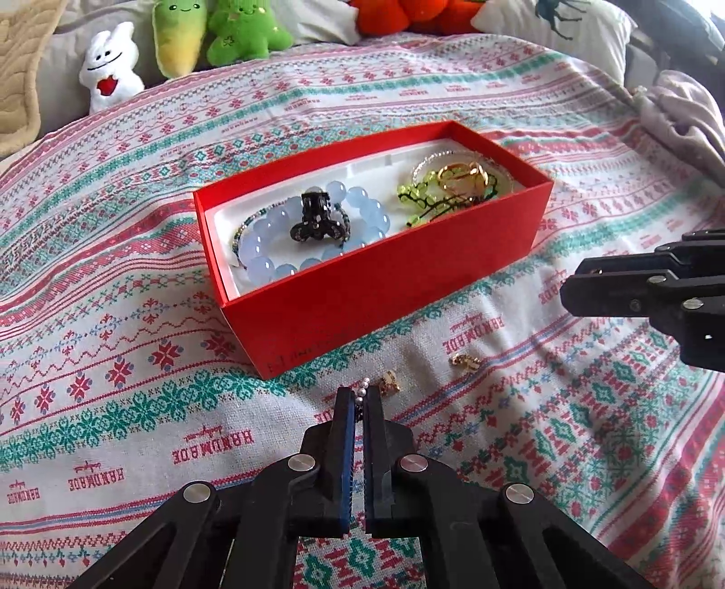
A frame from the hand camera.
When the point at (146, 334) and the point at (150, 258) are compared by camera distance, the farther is the point at (150, 258).
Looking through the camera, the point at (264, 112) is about 0.308 m away.
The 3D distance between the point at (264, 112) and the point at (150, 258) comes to 0.220 m.
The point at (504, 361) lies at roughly 0.153 m from the camera.
